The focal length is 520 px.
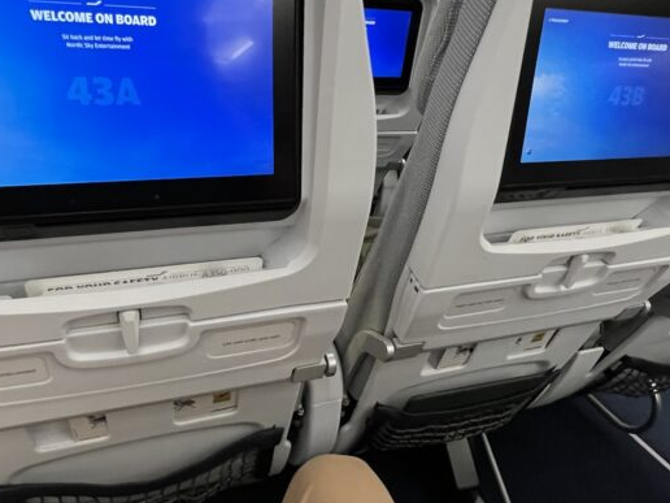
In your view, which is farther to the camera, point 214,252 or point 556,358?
point 556,358

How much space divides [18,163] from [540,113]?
0.81 meters

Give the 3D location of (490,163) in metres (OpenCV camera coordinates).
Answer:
(0.26, -0.14, 0.85)

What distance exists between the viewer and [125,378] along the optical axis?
0.80m

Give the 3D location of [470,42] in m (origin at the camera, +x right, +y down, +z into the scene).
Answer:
(0.22, -0.33, 0.83)

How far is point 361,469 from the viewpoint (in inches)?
41.6

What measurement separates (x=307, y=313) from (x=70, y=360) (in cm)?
35

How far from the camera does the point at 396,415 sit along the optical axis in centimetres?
123

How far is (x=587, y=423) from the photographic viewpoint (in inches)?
87.9

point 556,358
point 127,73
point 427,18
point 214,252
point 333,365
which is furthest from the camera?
point 427,18

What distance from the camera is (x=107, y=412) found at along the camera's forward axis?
91 centimetres

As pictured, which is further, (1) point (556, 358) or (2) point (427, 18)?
(2) point (427, 18)

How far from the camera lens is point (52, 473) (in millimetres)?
963

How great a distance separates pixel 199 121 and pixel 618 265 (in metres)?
0.87

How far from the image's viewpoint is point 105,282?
74 cm

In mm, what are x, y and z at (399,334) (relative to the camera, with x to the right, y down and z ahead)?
(135, 176, 1080)

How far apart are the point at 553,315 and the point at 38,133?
3.41ft

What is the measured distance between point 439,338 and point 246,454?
0.48 m

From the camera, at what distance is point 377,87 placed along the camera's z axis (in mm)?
2540

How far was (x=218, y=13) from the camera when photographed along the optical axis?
0.65 metres

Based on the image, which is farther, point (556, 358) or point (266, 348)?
point (556, 358)

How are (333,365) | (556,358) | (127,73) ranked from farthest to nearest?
(556,358) → (333,365) → (127,73)

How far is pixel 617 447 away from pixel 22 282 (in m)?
2.28
